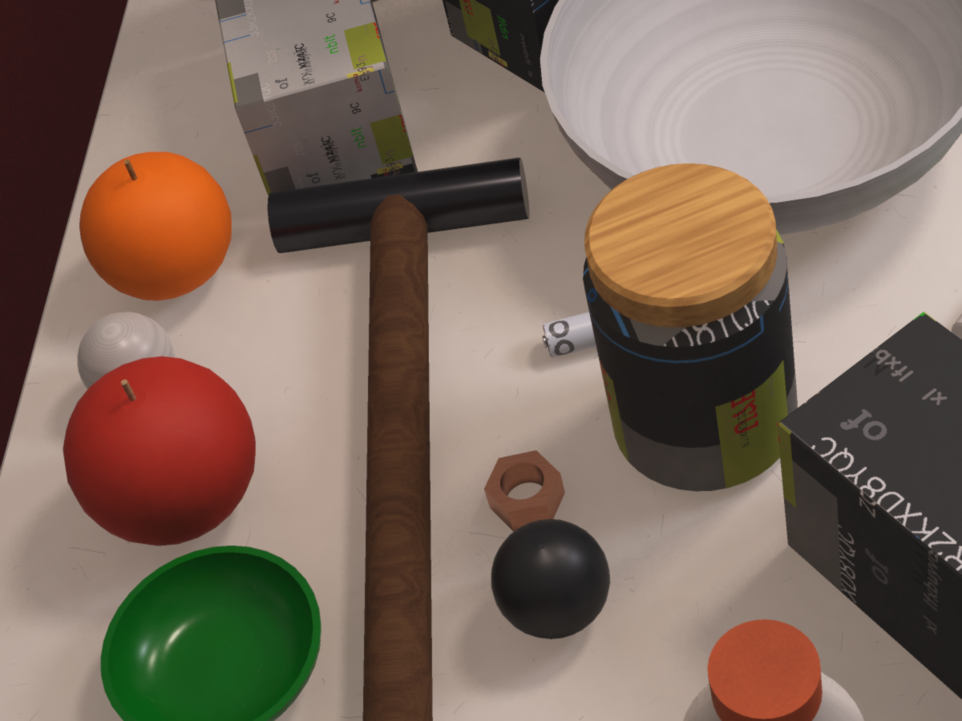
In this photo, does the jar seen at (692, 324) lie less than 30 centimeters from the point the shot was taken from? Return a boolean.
False
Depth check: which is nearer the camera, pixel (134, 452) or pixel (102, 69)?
Pixel (134, 452) is closer.
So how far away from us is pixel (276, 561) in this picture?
It's roughly 70.7 centimeters from the lens.
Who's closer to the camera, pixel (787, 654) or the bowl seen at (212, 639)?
That's pixel (787, 654).
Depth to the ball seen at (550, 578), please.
About 66.1 centimeters from the camera.
